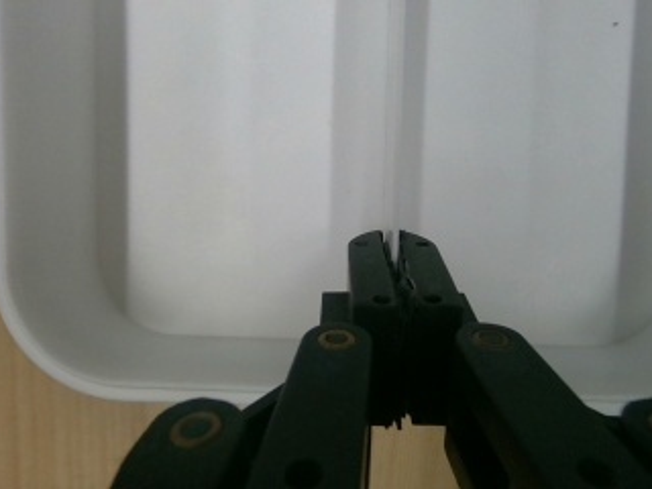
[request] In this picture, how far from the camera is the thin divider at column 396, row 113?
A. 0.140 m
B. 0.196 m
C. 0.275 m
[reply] B
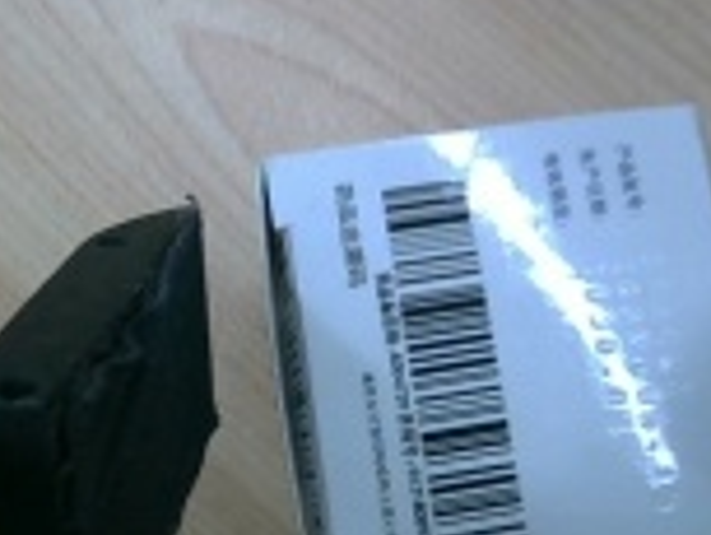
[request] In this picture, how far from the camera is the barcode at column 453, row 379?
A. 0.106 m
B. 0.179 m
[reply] A
